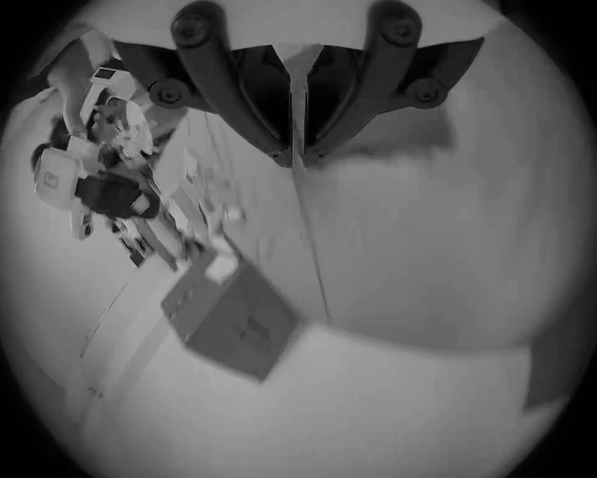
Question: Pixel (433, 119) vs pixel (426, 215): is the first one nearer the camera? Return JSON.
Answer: {"result": true}

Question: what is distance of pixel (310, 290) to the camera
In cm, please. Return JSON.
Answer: {"result_cm": 71.7}

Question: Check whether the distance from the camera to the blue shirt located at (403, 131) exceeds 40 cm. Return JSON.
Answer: {"result": false}

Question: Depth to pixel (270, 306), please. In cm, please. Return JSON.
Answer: {"result_cm": 94.3}

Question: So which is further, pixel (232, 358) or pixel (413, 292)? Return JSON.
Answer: {"result": "pixel (232, 358)"}

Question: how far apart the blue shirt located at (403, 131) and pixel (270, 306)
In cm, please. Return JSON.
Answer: {"result_cm": 97.4}

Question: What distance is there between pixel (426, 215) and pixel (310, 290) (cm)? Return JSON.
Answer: {"result_cm": 55.5}

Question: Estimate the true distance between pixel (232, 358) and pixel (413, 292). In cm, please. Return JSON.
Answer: {"result_cm": 86.2}

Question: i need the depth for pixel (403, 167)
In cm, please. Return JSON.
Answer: {"result_cm": 23.2}

